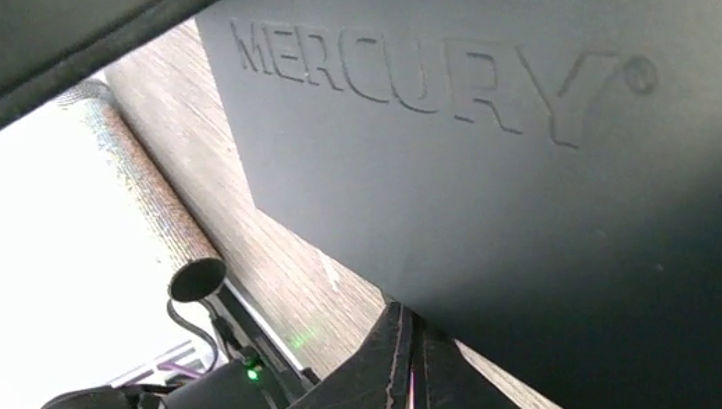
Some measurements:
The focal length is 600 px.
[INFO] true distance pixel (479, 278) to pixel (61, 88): 7.0 centimeters
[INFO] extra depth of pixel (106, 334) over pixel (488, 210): 57.4 centimeters
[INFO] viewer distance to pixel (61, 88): 9.7 centimeters
